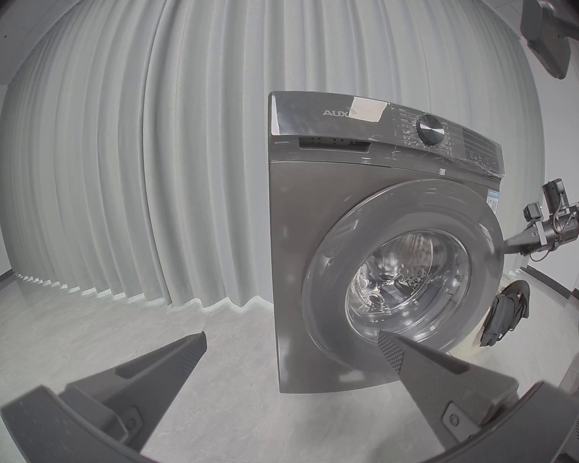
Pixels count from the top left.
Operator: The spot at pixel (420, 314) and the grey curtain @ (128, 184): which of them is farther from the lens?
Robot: the grey curtain @ (128, 184)
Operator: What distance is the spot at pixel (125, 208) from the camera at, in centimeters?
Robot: 75.5 cm
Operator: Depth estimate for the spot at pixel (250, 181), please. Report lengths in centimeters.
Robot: 83.0 cm
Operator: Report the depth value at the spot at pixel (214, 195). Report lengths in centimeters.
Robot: 82.3 cm
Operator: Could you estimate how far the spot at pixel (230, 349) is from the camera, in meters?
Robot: 0.689 m
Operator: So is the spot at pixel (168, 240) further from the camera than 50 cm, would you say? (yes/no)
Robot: yes
